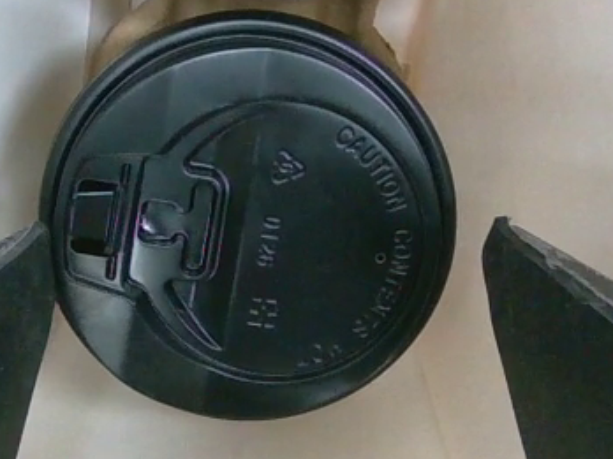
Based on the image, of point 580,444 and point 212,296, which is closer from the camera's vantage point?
point 580,444

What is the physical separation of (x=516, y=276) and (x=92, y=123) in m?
0.079

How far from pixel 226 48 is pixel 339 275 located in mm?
47

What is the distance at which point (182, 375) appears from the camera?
148 millimetres

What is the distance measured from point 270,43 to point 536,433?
7.8 cm

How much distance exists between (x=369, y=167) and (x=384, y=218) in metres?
0.010

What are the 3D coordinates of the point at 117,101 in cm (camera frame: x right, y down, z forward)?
(-3.4, -2.3, 13.3)

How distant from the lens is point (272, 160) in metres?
0.138

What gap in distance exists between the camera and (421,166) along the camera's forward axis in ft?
0.456

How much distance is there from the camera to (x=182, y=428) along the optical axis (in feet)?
0.688

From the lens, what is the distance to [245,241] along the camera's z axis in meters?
0.141

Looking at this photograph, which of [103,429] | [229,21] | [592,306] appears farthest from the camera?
[103,429]

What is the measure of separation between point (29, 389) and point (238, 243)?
0.148 ft

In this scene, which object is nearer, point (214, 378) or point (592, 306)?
point (592, 306)

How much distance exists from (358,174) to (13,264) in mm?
62

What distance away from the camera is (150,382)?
0.149 m

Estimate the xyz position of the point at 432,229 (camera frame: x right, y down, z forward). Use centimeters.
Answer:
(2.3, 0.0, 14.2)

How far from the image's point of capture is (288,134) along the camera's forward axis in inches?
5.38

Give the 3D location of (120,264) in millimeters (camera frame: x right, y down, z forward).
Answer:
(-35, 6, 141)

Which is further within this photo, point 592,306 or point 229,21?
point 229,21

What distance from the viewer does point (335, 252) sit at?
5.61 inches

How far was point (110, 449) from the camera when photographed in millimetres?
208

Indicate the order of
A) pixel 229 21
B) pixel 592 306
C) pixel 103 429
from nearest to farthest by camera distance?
pixel 592 306 < pixel 229 21 < pixel 103 429
